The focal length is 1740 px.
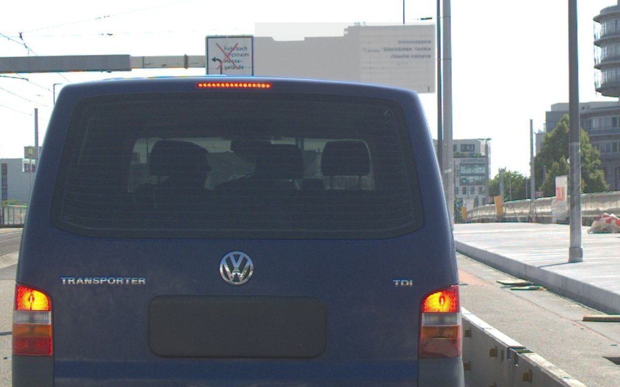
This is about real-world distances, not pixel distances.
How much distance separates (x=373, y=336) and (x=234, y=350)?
54cm

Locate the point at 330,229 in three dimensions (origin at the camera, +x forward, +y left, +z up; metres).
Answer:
(6.68, -0.08, -0.14)

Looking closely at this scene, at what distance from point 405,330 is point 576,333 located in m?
11.8

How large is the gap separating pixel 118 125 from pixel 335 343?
47.0 inches

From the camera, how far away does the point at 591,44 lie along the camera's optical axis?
30.1 meters

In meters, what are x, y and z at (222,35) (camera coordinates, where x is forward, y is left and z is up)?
(78.79, 3.96, 7.08)

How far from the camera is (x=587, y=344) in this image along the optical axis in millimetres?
16965

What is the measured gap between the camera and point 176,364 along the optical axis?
6.65 metres

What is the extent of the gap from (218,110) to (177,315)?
818mm

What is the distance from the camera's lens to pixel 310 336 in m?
6.73

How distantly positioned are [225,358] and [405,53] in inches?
2851

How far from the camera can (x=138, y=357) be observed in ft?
21.8

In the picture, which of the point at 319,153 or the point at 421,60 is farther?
the point at 421,60

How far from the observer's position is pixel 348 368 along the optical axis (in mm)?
6694

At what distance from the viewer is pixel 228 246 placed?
262 inches

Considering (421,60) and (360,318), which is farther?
(421,60)

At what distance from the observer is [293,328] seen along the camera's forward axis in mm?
6790

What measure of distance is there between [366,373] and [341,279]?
1.23 ft

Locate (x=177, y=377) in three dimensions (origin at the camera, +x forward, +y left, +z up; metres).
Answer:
(6.62, 0.50, -0.69)

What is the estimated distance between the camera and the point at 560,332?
60.0 feet
